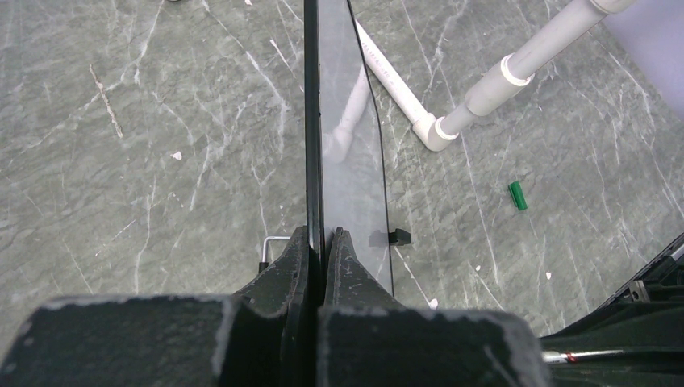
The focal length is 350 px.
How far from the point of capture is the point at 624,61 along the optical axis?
2.071ft

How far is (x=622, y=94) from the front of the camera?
60.4 centimetres

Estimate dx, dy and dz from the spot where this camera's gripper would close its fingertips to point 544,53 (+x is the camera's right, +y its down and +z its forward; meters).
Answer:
(0.176, -0.137, 0.140)

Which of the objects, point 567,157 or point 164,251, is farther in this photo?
point 567,157

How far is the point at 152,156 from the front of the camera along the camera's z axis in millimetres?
404

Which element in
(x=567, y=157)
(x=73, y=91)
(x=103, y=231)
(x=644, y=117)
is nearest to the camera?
(x=103, y=231)

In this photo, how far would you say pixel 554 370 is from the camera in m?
0.237

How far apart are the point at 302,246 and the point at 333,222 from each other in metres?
0.026

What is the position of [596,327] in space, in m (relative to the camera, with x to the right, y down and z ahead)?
(0.167, 0.086, 0.225)

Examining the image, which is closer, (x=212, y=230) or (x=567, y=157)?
(x=212, y=230)

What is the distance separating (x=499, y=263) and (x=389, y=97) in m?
0.273

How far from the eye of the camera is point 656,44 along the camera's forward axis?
641 mm

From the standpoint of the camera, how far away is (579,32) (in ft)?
0.866

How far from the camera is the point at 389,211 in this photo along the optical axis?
1.462 feet

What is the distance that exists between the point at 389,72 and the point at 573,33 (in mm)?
241

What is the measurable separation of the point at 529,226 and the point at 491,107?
0.211m

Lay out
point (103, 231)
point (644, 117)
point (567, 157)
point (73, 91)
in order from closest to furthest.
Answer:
point (103, 231) → point (73, 91) → point (567, 157) → point (644, 117)

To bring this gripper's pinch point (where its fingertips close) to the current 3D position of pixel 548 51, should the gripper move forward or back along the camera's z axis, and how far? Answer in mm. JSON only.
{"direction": "forward", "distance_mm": 137}

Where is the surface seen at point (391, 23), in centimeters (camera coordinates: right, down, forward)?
(7.8, -26.7, 53.8)

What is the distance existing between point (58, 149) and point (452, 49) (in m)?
0.550

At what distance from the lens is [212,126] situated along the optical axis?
430 millimetres

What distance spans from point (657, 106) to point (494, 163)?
0.379 m

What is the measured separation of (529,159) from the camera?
519 millimetres

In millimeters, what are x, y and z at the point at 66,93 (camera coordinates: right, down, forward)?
(-322, -119, 403)

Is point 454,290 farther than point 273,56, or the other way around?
point 273,56

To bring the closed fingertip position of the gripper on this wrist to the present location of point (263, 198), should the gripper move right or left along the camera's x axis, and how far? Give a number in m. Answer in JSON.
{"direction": "left", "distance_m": 0.087}

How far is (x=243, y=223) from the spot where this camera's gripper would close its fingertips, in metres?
0.277
